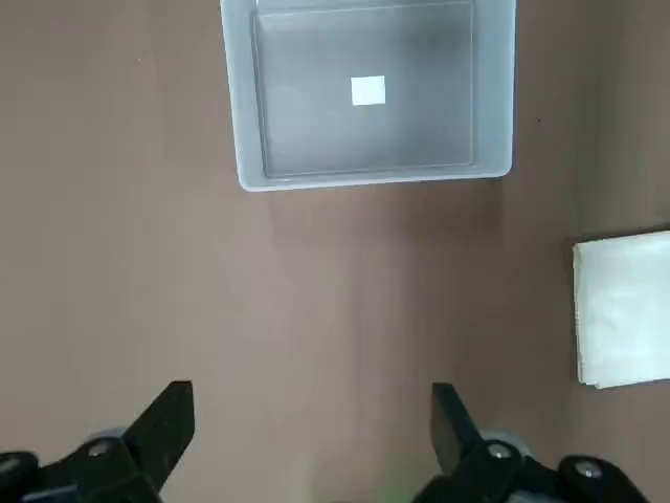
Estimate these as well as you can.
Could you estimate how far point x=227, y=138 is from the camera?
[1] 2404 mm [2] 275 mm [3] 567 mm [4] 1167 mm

[3]

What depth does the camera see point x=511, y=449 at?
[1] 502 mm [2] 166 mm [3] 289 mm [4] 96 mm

[4]

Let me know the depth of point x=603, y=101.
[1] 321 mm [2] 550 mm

[2]

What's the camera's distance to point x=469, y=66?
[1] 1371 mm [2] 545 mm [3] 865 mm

[2]

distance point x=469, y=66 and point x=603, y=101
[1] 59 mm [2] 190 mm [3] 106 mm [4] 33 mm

[2]

